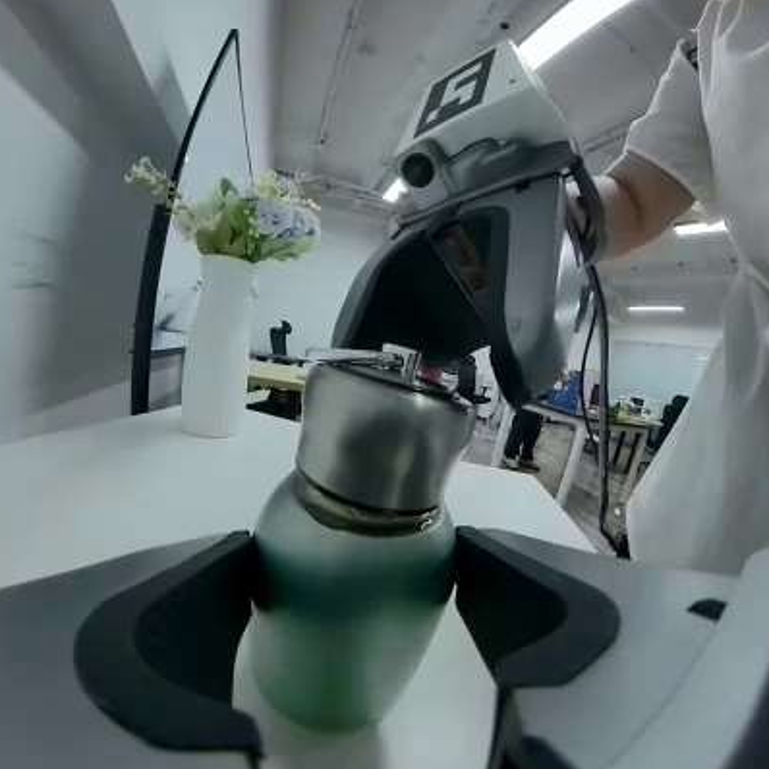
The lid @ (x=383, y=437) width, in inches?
2.0 in
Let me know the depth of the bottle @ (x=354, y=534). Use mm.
84 mm
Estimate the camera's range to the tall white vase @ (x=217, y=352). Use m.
0.357 m
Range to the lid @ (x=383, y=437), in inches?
3.2 in
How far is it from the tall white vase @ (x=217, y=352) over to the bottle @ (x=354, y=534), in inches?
13.3 in
